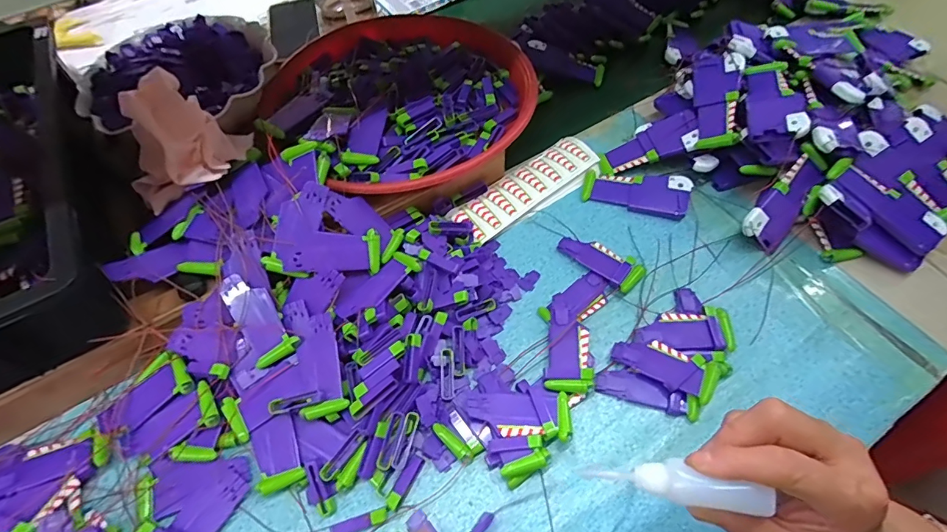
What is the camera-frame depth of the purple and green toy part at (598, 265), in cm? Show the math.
Edges: (564, 237), (636, 285)
Actual size across the line of sight ~ 9.4 cm
Size in pixels = sqrt((636 - 564)**2 + (285 - 237)**2) = 87 px
Focal length ~ 460 px
Distance = focal length * actual size / size in pixels = 460 * 9.4 / 87 = 49.7 cm
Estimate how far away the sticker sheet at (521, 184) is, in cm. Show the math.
Edges: (454, 220), (586, 143)
Actual size across the line of sight ~ 18.2 cm
Size in pixels = sqrt((586 - 454)**2 + (220 - 143)**2) = 153 px
Distance = focal length * actual size / size in pixels = 460 * 18.2 / 153 = 54.7 cm
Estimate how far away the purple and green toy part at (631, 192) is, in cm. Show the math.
Edges: (584, 178), (689, 200)
Actual size across the line of sight ~ 12.6 cm
Size in pixels = sqrt((689 - 584)**2 + (200 - 178)**2) = 107 px
Distance = focal length * actual size / size in pixels = 460 * 12.6 / 107 = 54.2 cm
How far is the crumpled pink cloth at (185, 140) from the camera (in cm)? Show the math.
Edges: (149, 207), (252, 134)
Actual size across the line of sight ~ 12.1 cm
Size in pixels = sqrt((252 - 149)**2 + (207 - 134)**2) = 126 px
Distance = focal length * actual size / size in pixels = 460 * 12.1 / 126 = 44.2 cm
